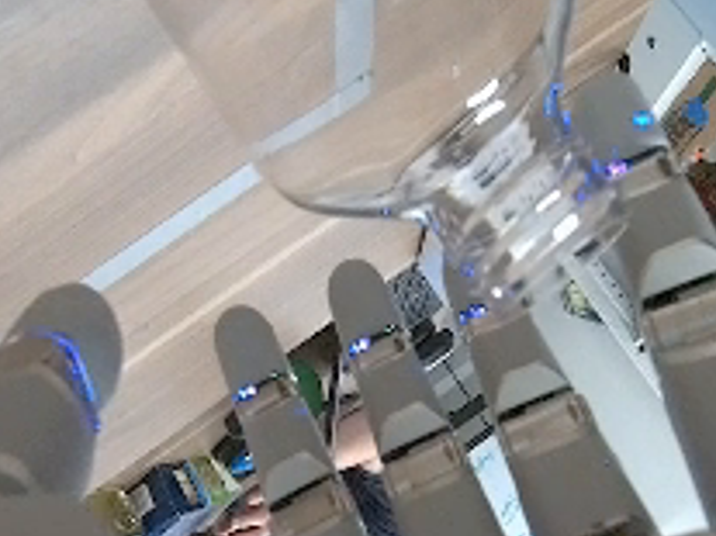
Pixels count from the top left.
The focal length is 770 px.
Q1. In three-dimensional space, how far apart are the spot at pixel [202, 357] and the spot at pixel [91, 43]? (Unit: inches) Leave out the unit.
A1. 10.6

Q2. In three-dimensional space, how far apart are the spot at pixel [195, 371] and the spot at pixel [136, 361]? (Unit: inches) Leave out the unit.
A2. 3.0

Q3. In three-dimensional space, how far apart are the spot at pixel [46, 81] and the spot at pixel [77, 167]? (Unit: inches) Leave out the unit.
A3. 1.7

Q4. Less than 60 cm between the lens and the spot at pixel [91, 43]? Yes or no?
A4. yes

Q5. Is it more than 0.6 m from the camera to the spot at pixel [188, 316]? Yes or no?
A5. no

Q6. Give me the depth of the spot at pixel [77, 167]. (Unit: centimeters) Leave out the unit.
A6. 26.1

